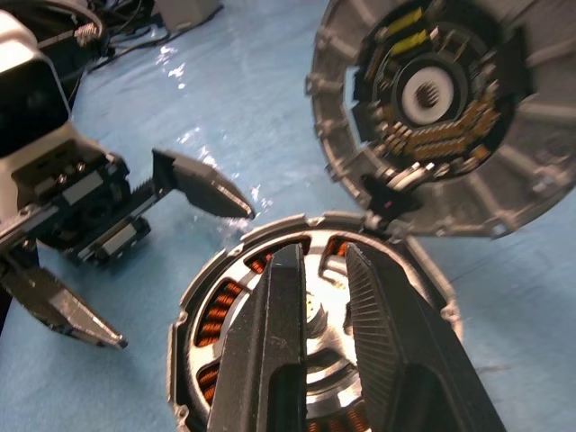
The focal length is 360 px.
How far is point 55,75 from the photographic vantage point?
143 mm

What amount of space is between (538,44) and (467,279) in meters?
0.090

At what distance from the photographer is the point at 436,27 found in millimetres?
99

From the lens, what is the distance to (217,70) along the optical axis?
42.4 cm

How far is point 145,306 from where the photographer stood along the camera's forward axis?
183 mm

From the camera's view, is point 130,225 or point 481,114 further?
point 130,225

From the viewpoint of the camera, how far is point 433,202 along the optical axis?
11.5 cm

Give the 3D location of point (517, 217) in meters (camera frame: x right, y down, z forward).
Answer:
(0.063, 0.000, 0.095)

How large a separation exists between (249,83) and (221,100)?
3.6cm

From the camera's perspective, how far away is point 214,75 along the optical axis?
0.413 m

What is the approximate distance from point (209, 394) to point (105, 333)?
0.050m

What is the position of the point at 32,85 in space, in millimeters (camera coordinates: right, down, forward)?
(-98, -51, 136)

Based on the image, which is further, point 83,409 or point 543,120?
point 83,409

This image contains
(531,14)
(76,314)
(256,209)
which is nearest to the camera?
(531,14)

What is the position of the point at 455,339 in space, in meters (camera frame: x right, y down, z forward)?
(0.031, 0.023, 0.065)

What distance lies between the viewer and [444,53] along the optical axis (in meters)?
0.100

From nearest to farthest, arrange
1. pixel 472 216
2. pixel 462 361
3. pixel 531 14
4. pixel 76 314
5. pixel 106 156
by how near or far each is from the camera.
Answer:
pixel 462 361 < pixel 531 14 < pixel 472 216 < pixel 76 314 < pixel 106 156

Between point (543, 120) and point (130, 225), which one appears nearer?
point (543, 120)

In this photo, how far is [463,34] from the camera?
0.095 m

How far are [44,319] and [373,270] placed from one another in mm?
129

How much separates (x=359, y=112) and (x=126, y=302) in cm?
15.3

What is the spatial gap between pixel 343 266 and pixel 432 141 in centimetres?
5.2

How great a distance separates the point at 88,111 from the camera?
459mm
